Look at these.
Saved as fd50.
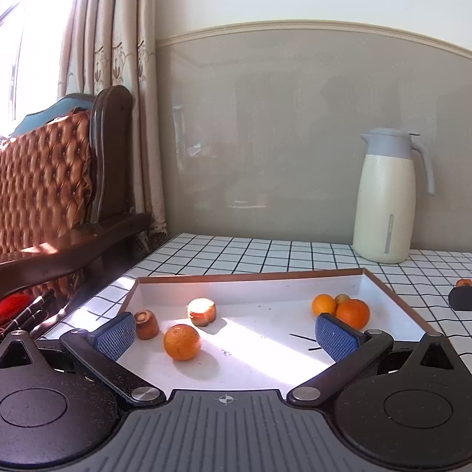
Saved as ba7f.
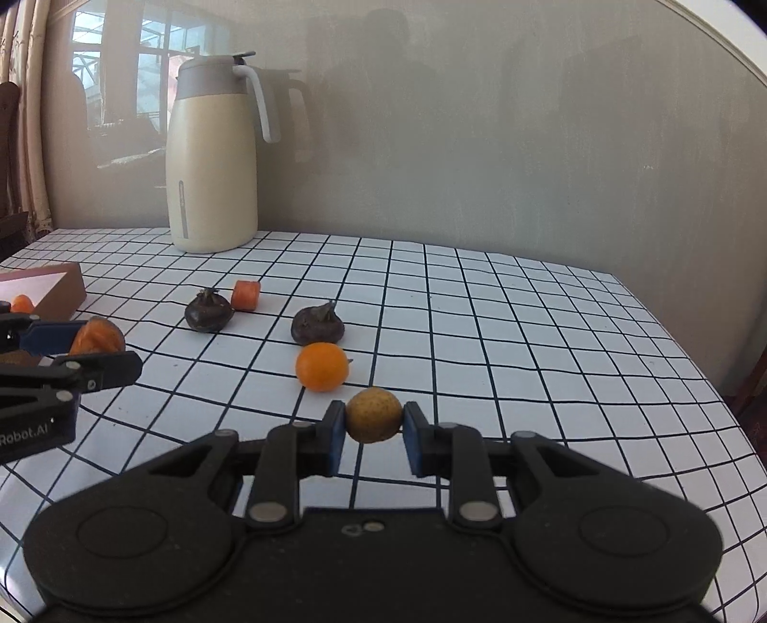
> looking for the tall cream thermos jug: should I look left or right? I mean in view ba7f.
left
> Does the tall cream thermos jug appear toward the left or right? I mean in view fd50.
right
